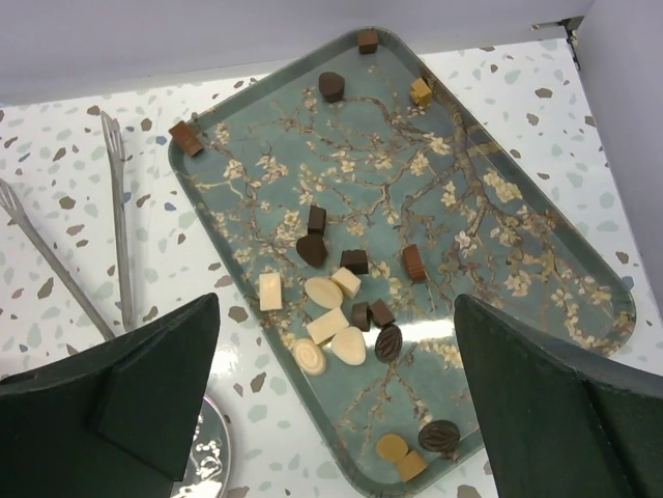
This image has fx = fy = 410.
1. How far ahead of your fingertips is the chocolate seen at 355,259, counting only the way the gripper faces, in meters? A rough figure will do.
The chocolate seen at 355,259 is 0.16 meters ahead.
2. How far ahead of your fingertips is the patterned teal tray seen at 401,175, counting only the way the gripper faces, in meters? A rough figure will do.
The patterned teal tray seen at 401,175 is 0.26 meters ahead.
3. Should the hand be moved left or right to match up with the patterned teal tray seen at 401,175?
Right.
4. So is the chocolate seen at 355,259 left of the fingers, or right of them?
I'm going with right.
